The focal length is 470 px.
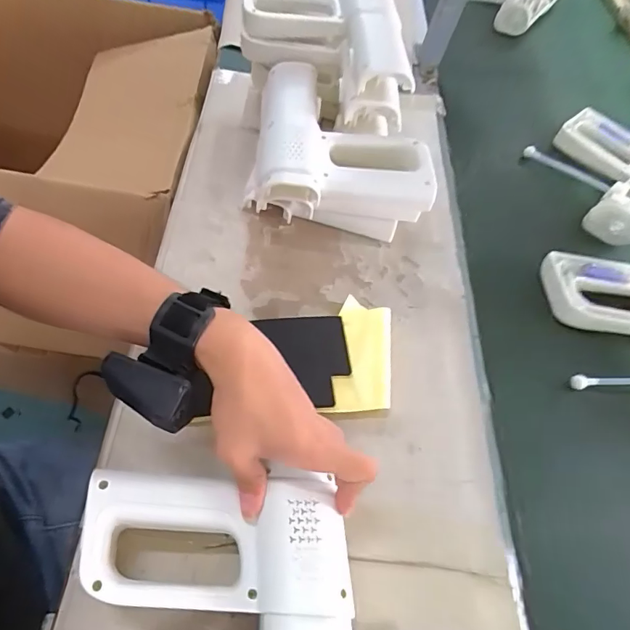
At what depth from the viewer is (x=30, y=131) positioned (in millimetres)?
923

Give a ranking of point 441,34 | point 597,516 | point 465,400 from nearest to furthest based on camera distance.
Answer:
point 465,400
point 597,516
point 441,34

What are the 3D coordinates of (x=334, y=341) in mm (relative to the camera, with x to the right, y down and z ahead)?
(15, 27, 451)

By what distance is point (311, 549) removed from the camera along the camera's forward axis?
31.1cm

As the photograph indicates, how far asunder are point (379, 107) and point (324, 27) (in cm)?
12.8

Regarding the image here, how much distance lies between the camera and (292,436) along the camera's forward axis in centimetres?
30.1

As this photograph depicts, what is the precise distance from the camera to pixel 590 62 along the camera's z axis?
0.959 m

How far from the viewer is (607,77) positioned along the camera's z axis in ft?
3.063

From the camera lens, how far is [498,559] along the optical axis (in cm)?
38.7

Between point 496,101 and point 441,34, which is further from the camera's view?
point 496,101

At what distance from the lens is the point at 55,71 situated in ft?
2.780

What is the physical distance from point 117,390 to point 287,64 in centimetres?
45.1

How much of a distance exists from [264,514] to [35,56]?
0.946 m

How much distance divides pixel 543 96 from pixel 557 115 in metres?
0.043

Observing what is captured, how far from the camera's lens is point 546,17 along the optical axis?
3.340ft

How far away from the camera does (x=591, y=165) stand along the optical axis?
0.722 meters

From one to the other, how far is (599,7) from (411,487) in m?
1.158

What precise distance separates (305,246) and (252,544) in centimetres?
32.6

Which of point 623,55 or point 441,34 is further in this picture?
point 623,55

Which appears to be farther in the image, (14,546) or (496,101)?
(496,101)

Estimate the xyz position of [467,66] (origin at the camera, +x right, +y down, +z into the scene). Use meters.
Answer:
(0.268, -0.454, 0.916)

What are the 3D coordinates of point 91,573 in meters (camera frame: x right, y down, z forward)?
(-0.146, 0.167, 0.278)

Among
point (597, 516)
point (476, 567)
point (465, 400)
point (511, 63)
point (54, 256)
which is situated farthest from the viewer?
point (511, 63)
